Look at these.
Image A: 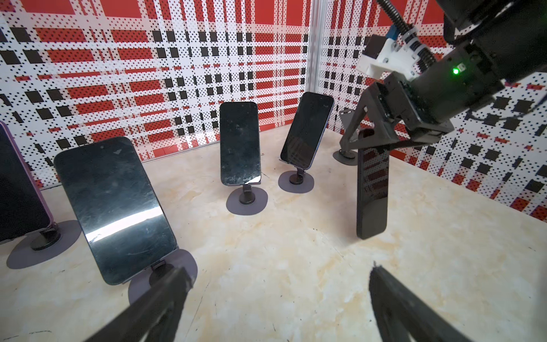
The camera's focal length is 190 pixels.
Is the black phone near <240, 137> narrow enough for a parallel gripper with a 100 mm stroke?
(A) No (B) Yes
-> (B)
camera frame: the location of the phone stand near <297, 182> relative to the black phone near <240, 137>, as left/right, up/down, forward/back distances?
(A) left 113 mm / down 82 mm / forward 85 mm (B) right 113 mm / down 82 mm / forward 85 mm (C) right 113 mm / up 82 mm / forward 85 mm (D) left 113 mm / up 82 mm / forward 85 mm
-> (B)
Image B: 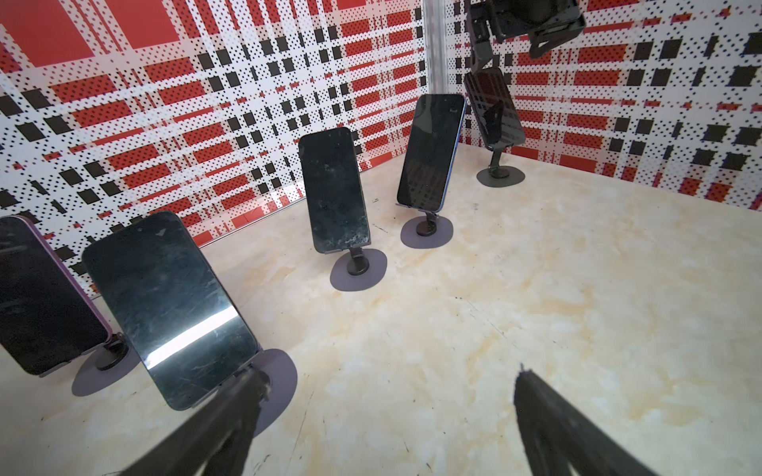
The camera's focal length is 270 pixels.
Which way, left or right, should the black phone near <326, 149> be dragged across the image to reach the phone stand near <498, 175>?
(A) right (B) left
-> (A)
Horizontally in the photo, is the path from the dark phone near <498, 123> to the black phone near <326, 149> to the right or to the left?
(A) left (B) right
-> (A)
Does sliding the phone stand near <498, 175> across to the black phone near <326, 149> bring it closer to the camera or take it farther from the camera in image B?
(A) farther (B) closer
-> (B)
